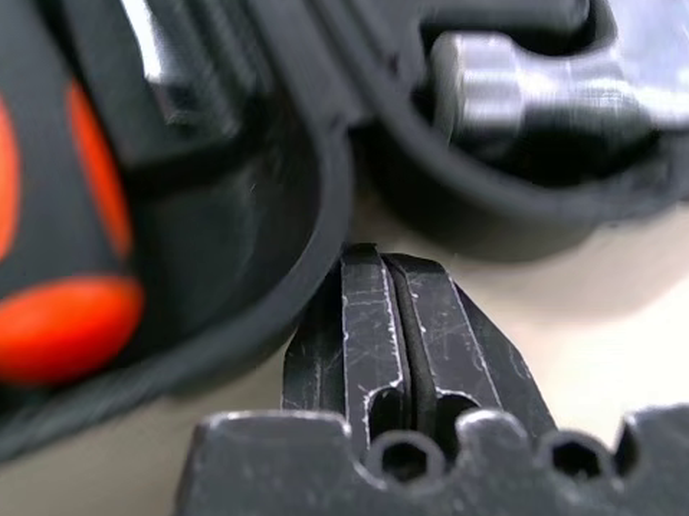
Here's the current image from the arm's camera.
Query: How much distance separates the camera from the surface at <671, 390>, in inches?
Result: It's about 4.3 inches away.
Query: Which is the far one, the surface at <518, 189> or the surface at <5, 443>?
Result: The surface at <518, 189>, by depth.
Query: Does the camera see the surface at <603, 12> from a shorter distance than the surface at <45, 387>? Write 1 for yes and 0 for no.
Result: 0
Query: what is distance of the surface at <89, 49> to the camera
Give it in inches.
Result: About 4.1 inches from the camera.
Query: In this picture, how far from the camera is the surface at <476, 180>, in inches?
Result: 3.7 inches, roughly.
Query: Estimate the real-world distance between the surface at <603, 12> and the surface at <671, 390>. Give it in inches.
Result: Roughly 2.9 inches.
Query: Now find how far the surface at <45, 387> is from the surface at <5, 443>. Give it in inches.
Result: Close to 0.5 inches.
